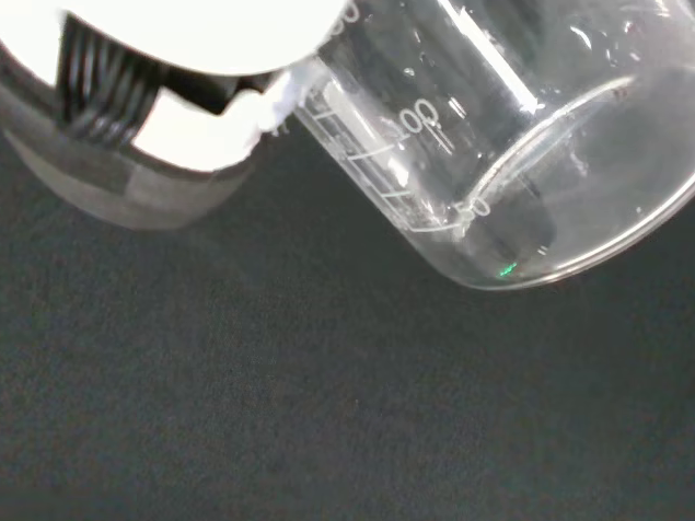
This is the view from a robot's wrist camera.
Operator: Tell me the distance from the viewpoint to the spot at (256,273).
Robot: Around 25.9 cm.
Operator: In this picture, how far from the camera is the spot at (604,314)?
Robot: Around 28.5 cm.
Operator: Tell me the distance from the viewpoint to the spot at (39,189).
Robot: Around 24.1 cm.
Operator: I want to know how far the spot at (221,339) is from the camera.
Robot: Around 26.3 cm.
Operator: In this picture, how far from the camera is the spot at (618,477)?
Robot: Around 30.5 cm.
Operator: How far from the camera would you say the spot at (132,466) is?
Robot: Around 26.8 cm.
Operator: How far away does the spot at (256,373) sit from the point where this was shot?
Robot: Around 26.8 cm.
